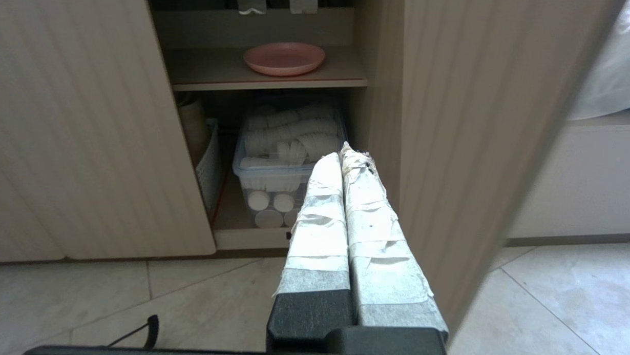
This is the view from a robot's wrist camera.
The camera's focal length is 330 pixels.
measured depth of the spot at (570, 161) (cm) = 82
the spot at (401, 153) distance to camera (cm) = 56
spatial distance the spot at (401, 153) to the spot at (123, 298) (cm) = 81
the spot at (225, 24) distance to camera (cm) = 92
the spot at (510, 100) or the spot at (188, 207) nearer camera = spot at (510, 100)
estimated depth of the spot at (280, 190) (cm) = 86
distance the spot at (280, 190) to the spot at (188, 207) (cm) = 23
